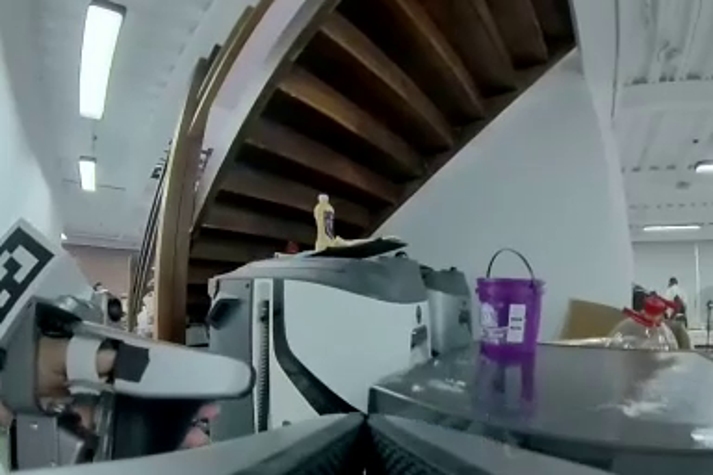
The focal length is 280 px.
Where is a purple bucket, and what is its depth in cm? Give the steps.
Location: (509, 303)
Edge pixels: (479, 304), (541, 304)
Span in pixels = 541 - 479 = 62 px
Actual span ≈ 14.1 cm
Depth = focal length × actual span / span in pixels = 280 × 14.1 / 62 = 63.7 cm
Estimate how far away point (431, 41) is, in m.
1.024
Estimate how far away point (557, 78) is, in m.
1.347
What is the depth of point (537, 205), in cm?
148.5
